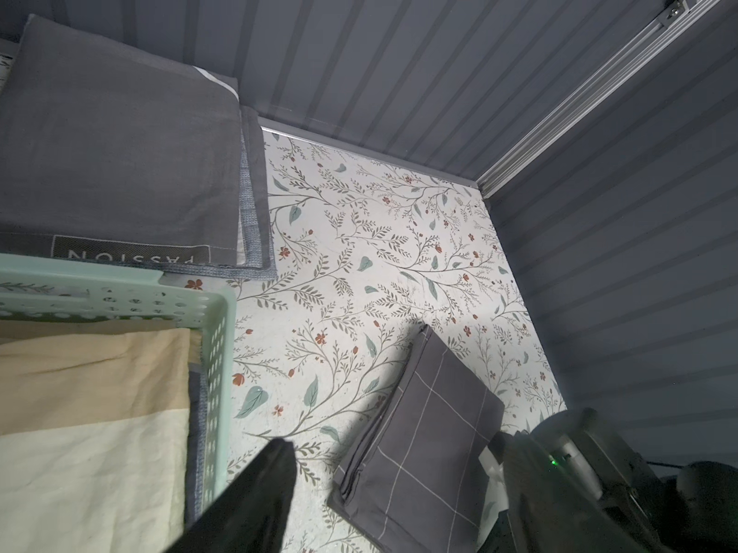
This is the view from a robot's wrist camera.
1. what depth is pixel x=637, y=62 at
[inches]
20.2
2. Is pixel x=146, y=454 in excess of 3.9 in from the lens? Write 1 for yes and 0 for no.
1
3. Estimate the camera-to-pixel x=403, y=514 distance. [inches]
13.2
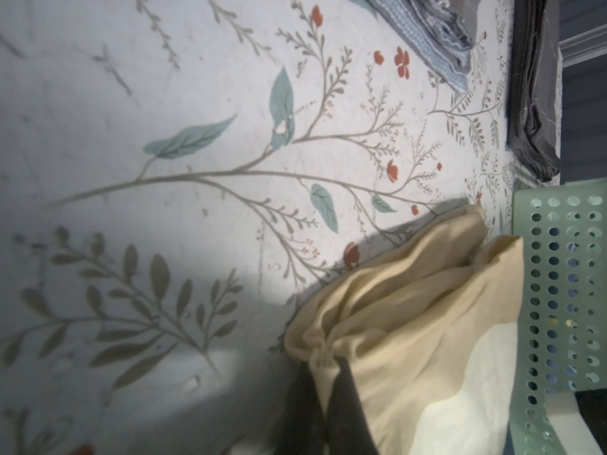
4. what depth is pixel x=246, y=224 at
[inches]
3.5
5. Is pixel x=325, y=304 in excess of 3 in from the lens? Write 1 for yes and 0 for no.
1
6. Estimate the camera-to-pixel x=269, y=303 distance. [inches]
3.7
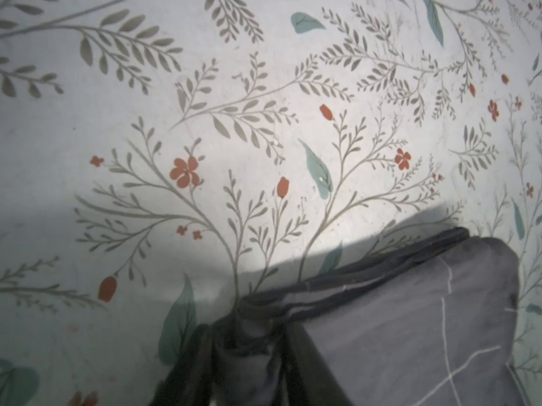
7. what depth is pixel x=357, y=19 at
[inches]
6.0
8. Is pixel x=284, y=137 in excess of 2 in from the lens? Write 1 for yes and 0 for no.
1
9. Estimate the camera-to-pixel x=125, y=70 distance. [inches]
3.5
